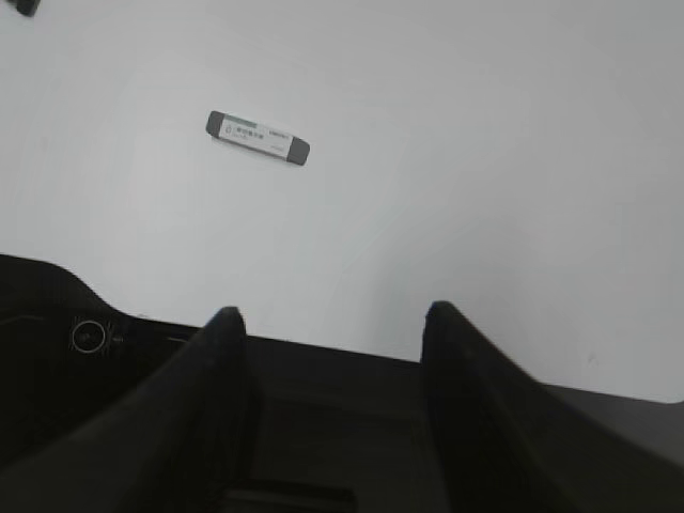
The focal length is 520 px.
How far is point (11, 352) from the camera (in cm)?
30.6
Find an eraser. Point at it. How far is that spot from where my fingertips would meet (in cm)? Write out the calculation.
Where the fingertips would meet: at (339, 346), depth ≈ 12.1 cm
Eraser: at (259, 138), depth ≈ 32.0 cm
Ahead = object depth - fingertip depth = 32.0 - 12.1 = 19.9 cm
Right of the fingertips ≈ -5.1 cm
Down from the fingertips ≈ -8.5 cm
Total distance = sqrt(ahead^2 + right^2 + down^2) = sqrt(19.9^2 + (-5.1)^2 + (-8.5)^2) = 22.2 cm
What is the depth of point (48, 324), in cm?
31.0
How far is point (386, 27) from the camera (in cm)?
34.1
